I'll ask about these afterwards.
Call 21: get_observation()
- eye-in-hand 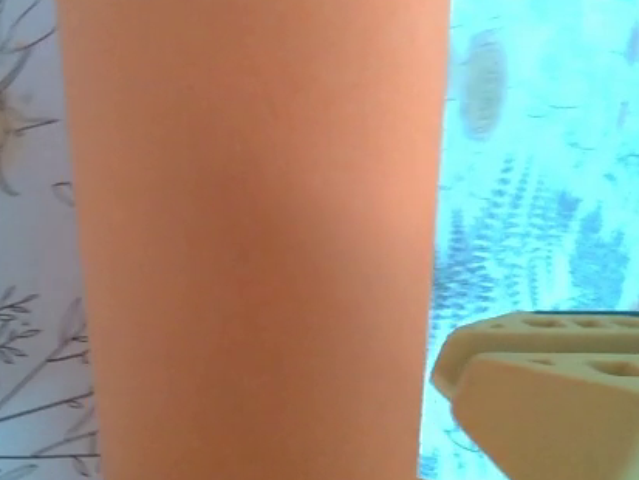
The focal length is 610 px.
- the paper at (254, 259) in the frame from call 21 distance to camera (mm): 45
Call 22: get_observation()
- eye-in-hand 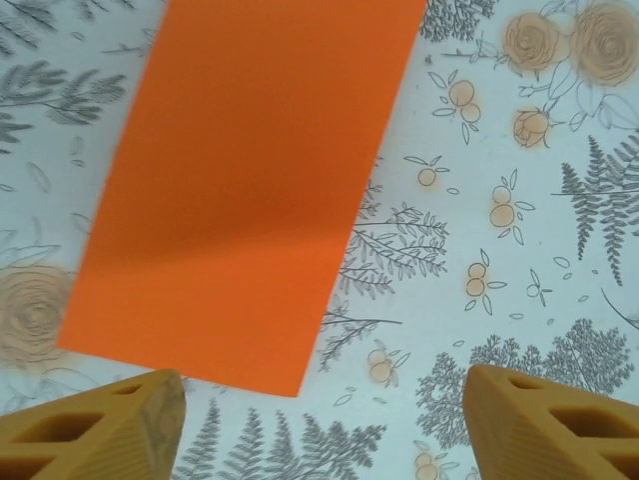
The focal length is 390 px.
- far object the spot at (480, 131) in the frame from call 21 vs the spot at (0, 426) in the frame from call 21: spot at (480, 131) in the frame from call 21
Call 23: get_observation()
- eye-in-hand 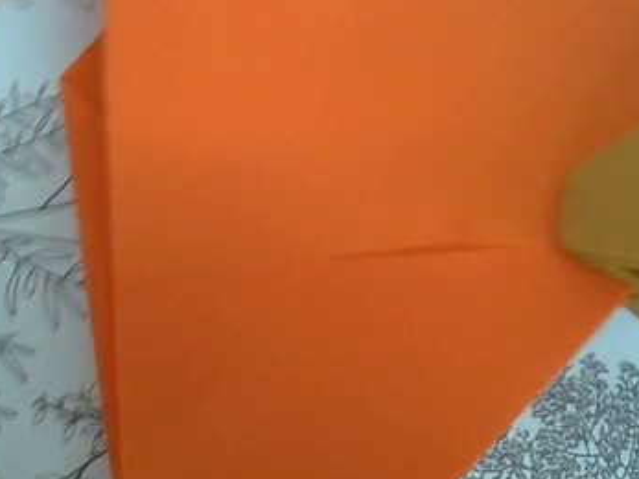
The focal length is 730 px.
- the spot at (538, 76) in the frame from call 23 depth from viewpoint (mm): 131
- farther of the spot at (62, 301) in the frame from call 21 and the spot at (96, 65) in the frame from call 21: spot at (62, 301) in the frame from call 21
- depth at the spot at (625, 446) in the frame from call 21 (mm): 111
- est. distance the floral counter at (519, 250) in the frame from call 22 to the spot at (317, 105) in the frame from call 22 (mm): 121
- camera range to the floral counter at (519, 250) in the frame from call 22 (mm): 193
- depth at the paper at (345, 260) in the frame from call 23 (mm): 126
